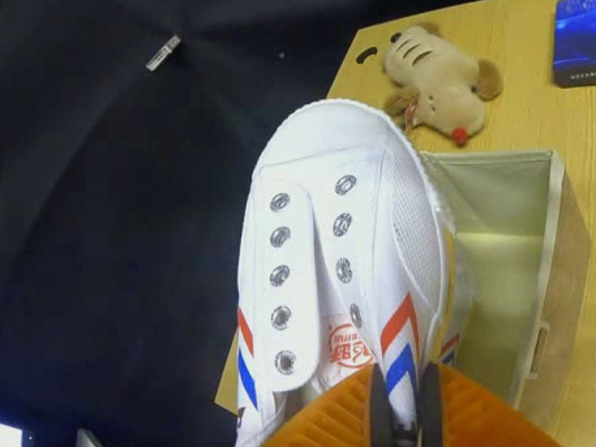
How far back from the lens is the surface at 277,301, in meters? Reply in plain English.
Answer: From the lens, the surface at 277,301 is about 0.15 m away.
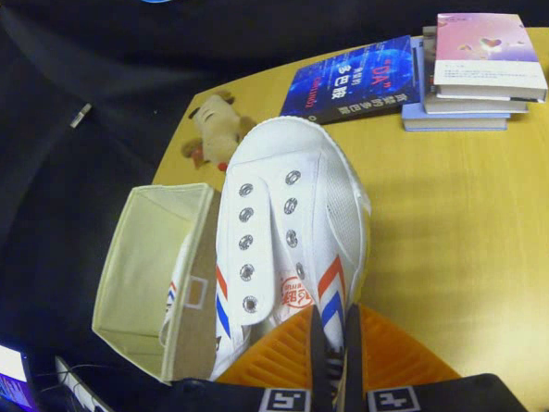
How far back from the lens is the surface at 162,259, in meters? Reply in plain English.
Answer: From the lens, the surface at 162,259 is about 0.50 m away.
